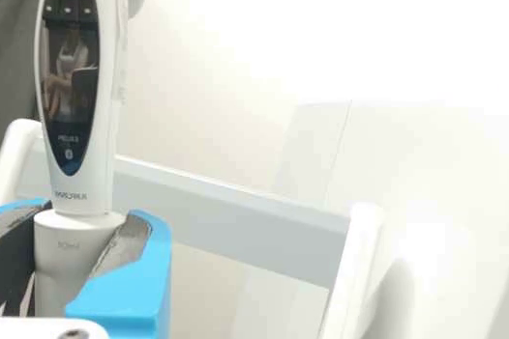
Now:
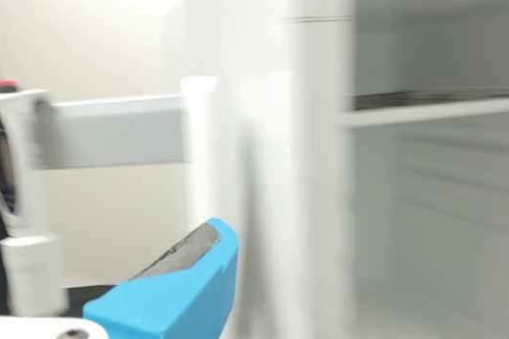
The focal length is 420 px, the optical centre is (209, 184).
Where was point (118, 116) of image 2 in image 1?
[266, 212]
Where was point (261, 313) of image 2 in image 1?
out of view
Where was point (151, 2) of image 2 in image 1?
[257, 69]
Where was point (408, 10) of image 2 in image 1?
out of view
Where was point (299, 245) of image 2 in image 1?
out of view
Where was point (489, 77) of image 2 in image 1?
out of view
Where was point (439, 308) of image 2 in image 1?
out of view
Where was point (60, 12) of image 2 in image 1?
[169, 51]
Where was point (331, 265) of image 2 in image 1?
out of view
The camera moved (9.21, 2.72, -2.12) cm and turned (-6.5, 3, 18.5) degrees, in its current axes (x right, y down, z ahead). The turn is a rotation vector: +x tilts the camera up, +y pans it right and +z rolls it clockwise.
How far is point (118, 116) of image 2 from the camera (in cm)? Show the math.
In image 1: (266, 212)
Lens distortion: small
Corrected for the turn = (266, 212) rotated by (6.5, -3, -18.5) degrees = (242, 149)
Parallax in x = 242 - 118 = 124 px
Pixels from centre = 242 - 209 = 33 px
Depth = (focal length × move right - pixels from centre × move ahead) / parallax = (420 × 9.21 - 33 × (-2.12)) / 124 = (3868.2 - (-69.96)) / 124 = 3938.16 / 124 = 31.8 cm
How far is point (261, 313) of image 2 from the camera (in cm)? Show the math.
In image 1: out of view, so can't triangulate
Depth by eye ≈ 36.0 cm
